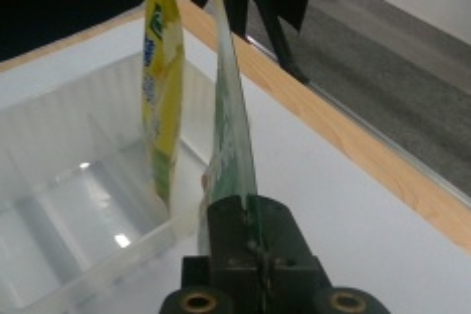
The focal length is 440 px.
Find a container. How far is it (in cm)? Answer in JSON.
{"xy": [45, 212], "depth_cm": 39.9}
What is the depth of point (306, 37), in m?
1.651
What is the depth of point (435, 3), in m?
1.519
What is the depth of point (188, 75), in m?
0.393
